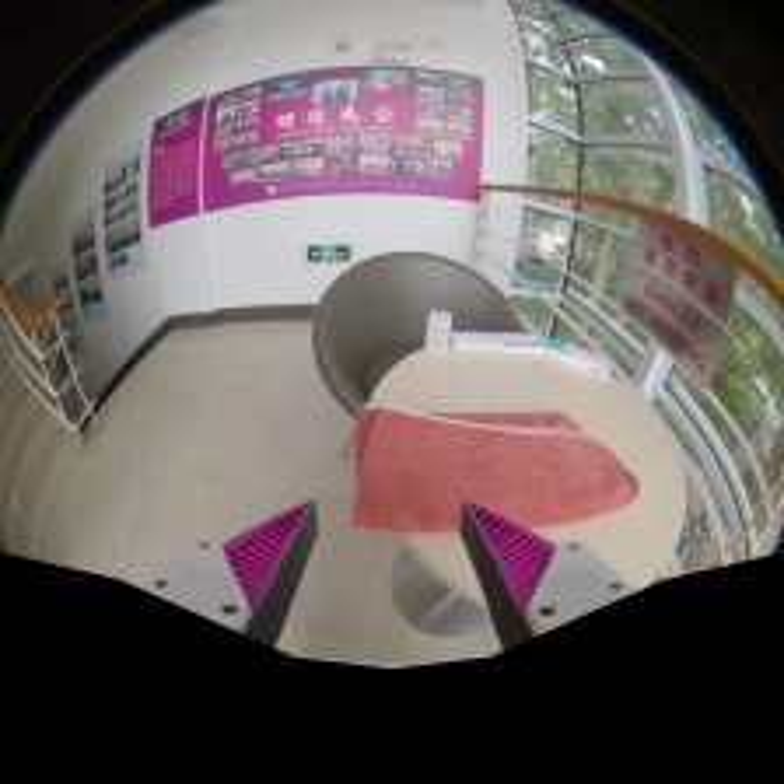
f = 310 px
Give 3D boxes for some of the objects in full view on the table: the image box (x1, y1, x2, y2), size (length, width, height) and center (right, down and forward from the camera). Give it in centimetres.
1. red towel: [354, 410, 640, 532], [36.9, 18.1, 2.5], [14.0, 9.1, 36.1] cm

